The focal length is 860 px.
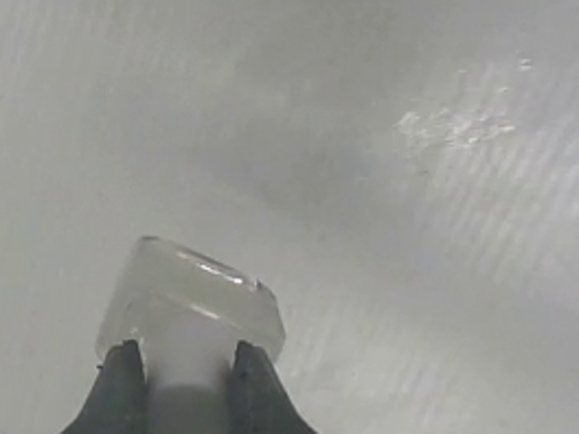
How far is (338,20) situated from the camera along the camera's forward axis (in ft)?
0.821

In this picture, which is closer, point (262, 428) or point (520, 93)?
point (262, 428)

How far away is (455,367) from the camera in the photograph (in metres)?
0.264

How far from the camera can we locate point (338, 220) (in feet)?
0.850

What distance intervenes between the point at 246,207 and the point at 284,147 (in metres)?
0.021

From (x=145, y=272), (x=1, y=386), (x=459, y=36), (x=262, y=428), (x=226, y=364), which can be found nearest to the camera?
(x=262, y=428)

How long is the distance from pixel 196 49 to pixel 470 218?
9.4 cm

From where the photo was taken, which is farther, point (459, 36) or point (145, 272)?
point (459, 36)

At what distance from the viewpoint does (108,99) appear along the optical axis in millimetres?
258

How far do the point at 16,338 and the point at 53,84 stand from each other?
0.084 m

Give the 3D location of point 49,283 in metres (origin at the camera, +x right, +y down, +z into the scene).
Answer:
(-0.077, 0.022, 0.269)

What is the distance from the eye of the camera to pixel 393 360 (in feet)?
0.868

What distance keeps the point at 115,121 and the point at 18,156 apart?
0.033 metres

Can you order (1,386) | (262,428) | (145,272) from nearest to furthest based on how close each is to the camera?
(262,428)
(145,272)
(1,386)

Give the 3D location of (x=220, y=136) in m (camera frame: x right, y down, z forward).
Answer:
(-0.021, -0.024, 0.258)

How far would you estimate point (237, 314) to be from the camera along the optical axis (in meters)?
0.170

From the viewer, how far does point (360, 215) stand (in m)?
0.258

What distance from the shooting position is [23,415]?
0.277 metres

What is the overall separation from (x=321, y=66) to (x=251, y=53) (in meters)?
0.021

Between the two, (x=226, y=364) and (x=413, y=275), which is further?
(x=413, y=275)

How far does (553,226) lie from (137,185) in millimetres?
123

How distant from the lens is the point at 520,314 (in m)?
0.260

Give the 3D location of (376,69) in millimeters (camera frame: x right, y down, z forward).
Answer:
(24, -42, 252)
